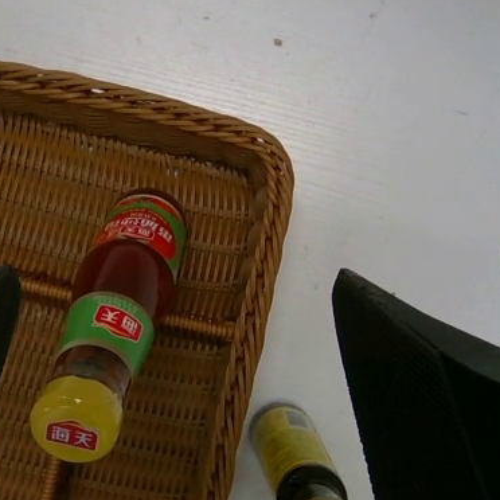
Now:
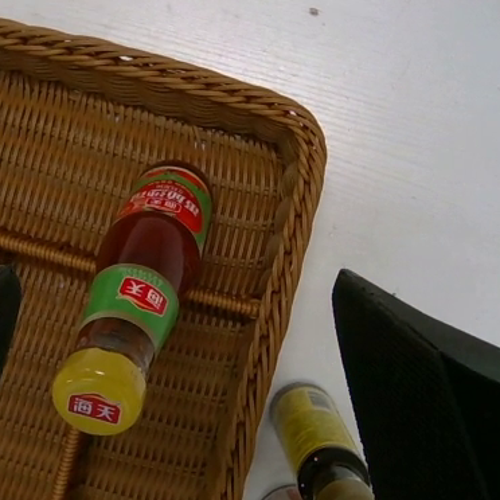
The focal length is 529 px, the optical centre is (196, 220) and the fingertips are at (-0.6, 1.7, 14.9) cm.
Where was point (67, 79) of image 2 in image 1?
[41, 112]
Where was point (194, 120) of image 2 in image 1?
[165, 148]
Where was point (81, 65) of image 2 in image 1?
[53, 98]
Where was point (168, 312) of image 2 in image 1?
[143, 338]
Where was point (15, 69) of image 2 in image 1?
out of view
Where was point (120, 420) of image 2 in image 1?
[97, 446]
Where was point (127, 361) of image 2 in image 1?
[103, 387]
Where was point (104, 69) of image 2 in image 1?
[76, 101]
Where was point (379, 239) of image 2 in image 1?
[349, 259]
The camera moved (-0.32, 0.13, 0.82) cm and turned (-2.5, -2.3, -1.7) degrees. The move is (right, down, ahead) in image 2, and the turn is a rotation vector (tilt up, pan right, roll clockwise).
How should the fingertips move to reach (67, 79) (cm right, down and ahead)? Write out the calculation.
Match in image 1: (41, 112)
Lens distortion: small
With the camera's turn undone = (41, 112) rotated by (2.5, 2.3, 1.7) degrees = (66, 85)
Parallax in y = 85 - 79 = 6 px, too small to triangulate
Depth ≈ 35.1 cm
Right of the camera = (x - centre x) * depth / focal length = (67 - 196) * 35.1 / 529 = -8.6 cm
Down from the camera = (y - centre y) * depth / focal length = (79 - 220) * 35.1 / 529 = -9.4 cm
Offset = (right, down, depth) - fingertips = (-8.6, -9.4, 35.1) - (-0.6, 1.7, 14.9) = (-8.0, -11.1, 20.2) cm
Between the fingers? no
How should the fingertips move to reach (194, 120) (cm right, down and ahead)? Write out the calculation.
Match in image 1: (165, 148)
Lens distortion: small
With the camera's turn undone = (165, 148) rotated by (2.5, 2.3, 1.7) degrees = (189, 124)
Parallax in x = 189 - 194 = -5 px, too small to triangulate
Depth ≈ 35.4 cm
Right of the camera = (x - centre x) * depth / focal length = (194 - 196) * 35.4 / 529 = -0.1 cm
Down from the camera = (y - centre y) * depth / focal length = (120 - 220) * 35.4 / 529 = -6.7 cm
Offset = (right, down, depth) - fingertips = (-0.1, -6.7, 35.4) - (-0.6, 1.7, 14.9) = (0.5, -8.4, 20.5) cm
Between the fingers? no
